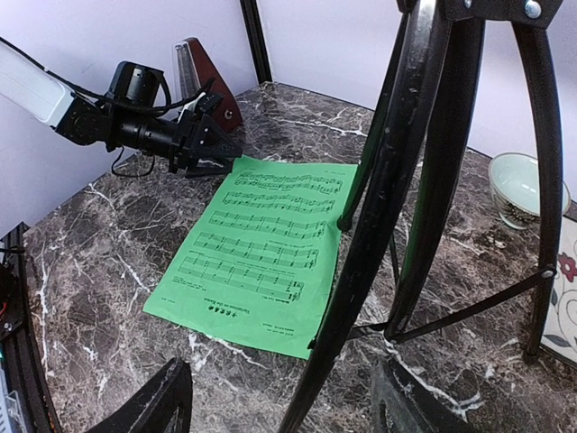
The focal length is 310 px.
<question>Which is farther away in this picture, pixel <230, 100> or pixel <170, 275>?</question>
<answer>pixel <230, 100></answer>
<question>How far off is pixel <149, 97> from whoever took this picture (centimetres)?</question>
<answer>about 38.6 cm</answer>
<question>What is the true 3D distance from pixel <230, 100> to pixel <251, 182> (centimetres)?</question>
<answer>about 21.2 cm</answer>
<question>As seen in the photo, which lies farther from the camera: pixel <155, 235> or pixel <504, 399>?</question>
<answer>pixel <155, 235></answer>
